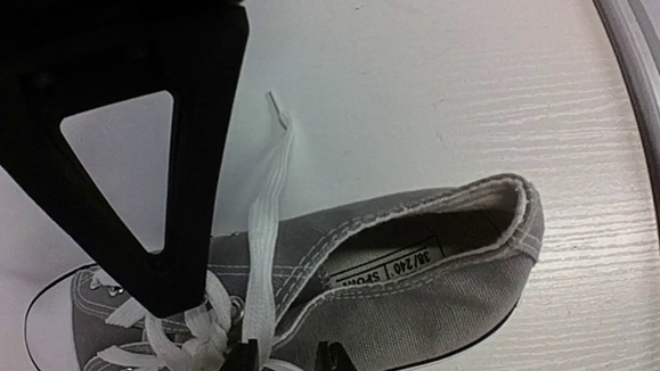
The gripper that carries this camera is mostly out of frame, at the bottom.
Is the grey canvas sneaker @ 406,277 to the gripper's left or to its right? Right
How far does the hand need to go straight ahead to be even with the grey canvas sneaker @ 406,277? Roughly 2.8 centimeters
